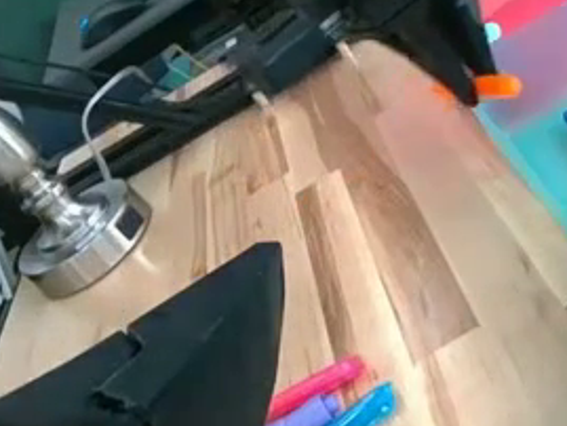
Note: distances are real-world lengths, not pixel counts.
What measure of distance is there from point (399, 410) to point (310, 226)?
0.652ft

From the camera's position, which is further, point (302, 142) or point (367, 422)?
point (302, 142)

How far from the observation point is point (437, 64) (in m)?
0.333

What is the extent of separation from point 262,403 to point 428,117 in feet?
1.586

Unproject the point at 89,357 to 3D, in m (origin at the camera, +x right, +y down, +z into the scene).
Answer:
(-0.019, 0.014, 0.074)

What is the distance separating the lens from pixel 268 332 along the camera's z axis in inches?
3.86

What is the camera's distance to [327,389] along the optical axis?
0.401m

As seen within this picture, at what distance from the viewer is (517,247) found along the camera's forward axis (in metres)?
0.398

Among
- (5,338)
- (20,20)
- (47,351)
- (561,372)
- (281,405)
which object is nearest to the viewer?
(561,372)

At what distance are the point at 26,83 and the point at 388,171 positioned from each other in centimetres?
42.4

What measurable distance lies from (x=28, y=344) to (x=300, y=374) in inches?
12.64

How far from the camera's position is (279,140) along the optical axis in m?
0.674

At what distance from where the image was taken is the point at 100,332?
0.599m

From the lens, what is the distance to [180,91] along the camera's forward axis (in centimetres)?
88.6

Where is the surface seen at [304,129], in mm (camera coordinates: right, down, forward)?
(22, -81, 658)

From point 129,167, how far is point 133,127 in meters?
0.066

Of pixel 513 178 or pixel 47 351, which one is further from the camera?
pixel 47 351

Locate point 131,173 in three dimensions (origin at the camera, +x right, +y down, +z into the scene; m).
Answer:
(-0.168, -0.046, 0.809)

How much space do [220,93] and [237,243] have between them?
10.84 inches

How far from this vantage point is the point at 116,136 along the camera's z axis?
85.9cm

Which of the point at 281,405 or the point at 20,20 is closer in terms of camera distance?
the point at 281,405

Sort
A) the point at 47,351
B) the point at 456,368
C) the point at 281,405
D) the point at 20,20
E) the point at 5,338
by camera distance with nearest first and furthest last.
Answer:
the point at 456,368
the point at 281,405
the point at 47,351
the point at 5,338
the point at 20,20

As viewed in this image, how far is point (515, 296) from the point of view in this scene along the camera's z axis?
37.3 centimetres
